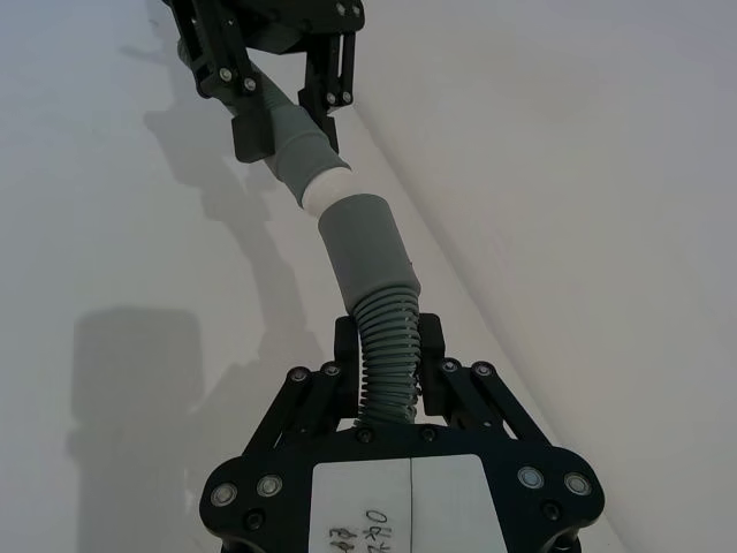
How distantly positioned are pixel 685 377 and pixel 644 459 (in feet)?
0.27

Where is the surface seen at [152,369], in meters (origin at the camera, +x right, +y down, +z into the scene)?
(-0.104, 0.044, 0.215)

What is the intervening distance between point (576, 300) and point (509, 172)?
0.13 meters

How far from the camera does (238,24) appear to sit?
0.536ft

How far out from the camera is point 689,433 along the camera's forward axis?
13.99 inches

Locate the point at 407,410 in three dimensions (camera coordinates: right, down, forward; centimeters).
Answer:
(1.2, 4.3, 14.6)

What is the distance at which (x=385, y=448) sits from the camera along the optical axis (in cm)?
11.0

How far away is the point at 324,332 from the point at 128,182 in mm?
146

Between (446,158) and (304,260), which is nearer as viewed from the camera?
(304,260)

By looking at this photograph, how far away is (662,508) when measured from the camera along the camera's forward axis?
1.220 ft

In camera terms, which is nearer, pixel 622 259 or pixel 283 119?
pixel 283 119

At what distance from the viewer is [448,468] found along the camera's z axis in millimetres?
105

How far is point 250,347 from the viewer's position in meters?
0.25

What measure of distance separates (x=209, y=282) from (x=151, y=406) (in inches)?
2.99

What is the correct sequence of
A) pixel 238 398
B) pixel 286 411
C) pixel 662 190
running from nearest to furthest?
pixel 286 411, pixel 238 398, pixel 662 190

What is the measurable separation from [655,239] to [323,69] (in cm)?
30.5

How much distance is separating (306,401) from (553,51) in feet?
1.26

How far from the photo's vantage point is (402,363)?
5.87 inches

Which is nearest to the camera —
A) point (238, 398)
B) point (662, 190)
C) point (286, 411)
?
point (286, 411)

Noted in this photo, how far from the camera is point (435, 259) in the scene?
44.5cm

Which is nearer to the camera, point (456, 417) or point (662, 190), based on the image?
point (456, 417)

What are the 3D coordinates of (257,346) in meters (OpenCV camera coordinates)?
(-0.063, 0.039, 0.253)

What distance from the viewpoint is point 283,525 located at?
94mm
